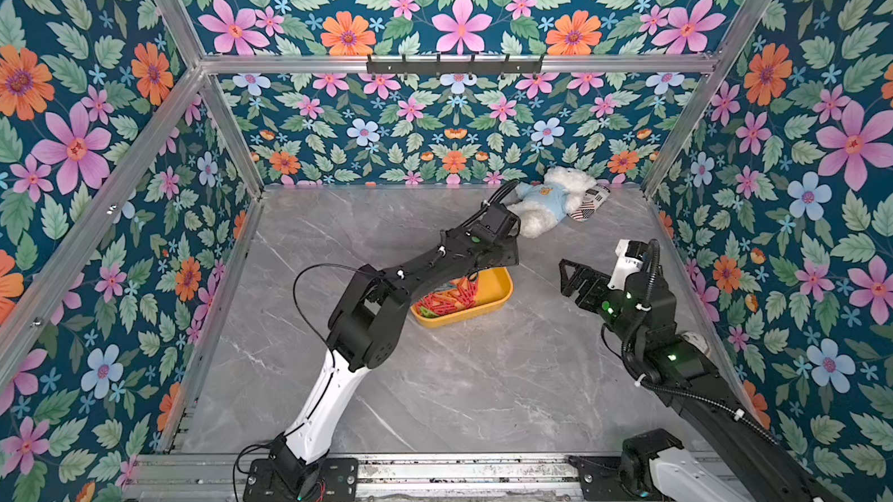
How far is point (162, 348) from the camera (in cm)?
86.2
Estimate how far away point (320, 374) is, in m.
0.624
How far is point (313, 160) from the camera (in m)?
1.198
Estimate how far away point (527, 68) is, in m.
0.936
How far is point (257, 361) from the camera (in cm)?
89.8
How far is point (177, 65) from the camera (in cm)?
90.4
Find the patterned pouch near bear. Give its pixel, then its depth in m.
(594, 196), 1.159 m
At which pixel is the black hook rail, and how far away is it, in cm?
(377, 65), 93.4 cm
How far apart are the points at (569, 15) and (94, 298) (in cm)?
105.5
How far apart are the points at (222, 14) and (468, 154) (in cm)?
67.3
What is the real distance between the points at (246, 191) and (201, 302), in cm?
37.0
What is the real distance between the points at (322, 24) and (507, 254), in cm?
63.8
